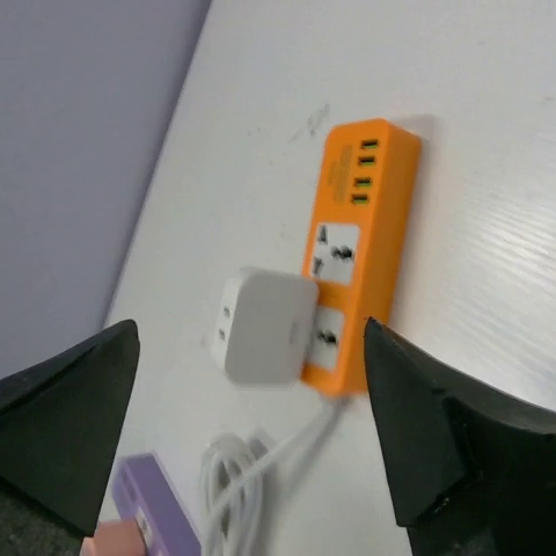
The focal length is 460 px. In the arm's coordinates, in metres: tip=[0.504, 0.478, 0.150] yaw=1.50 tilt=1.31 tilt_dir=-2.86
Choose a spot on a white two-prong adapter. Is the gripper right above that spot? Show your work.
White two-prong adapter: pixel (264, 324)
Going straight down, the gripper lands at: (464, 356)
Offset right in the picture ≈ -0.075 m
Offset up in the picture ≈ 0.019 m
Picture right, in the arm's axes = (cos(yaw), sin(yaw)) = (cos(1.50), sin(1.50)) = (0.071, 0.997)
Picture up, in the arm's axes = (-sin(yaw), cos(yaw)) = (-0.997, 0.071)
Move = offset right × picture right + offset up × picture up = -0.075 × (0.071, 0.997) + 0.019 × (-0.997, 0.071) = (-0.024, -0.073) m
Goal = tip + move = (0.504, 0.478) + (-0.024, -0.073) = (0.480, 0.405) m
Length of the move = √((-0.024)² + (-0.073)²) = 0.077 m
Lined up (within 0.02 m)? 0.077 ≥ 0.02, so no
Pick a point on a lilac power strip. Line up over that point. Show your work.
Lilac power strip: pixel (144, 497)
Going straight down, the gripper lands at: (464, 356)
Offset right in the picture ≈ -0.306 m
Offset up in the picture ≈ -0.109 m
Picture right, in the arm's axes = (cos(yaw), sin(yaw)) = (cos(1.50), sin(1.50)) = (0.071, 0.997)
Picture up, in the arm's axes = (-sin(yaw), cos(yaw)) = (-0.997, 0.071)
Move = offset right × picture right + offset up × picture up = -0.306 × (0.071, 0.997) + (-0.109) × (-0.997, 0.071) = (0.087, -0.313) m
Goal = tip + move = (0.504, 0.478) + (0.087, -0.313) = (0.591, 0.165) m
Length of the move = √(0.087² + (-0.313)²) = 0.325 m
Lined up already (within 0.02 m)? 0.325 ≥ 0.02, so no
